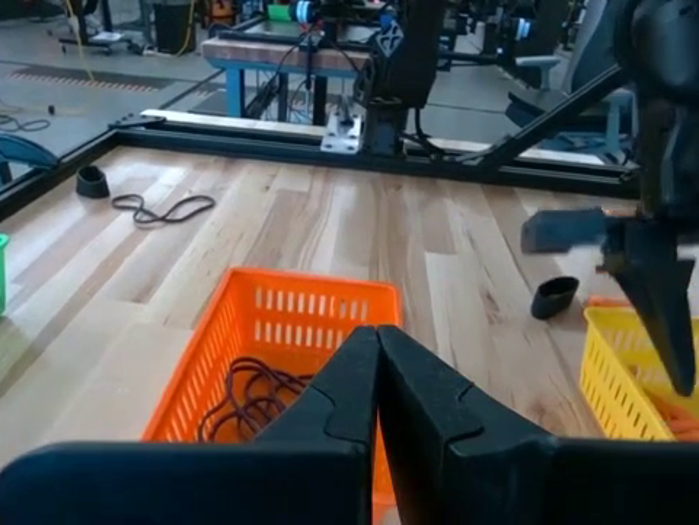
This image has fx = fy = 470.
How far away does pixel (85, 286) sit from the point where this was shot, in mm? 369 mm
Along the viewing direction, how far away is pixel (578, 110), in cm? 58.7 cm
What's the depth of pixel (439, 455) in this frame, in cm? 6.2 cm
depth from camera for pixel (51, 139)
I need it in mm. 3024 mm
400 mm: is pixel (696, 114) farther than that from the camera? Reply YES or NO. NO
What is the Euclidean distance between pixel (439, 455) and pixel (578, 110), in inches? 24.7 in
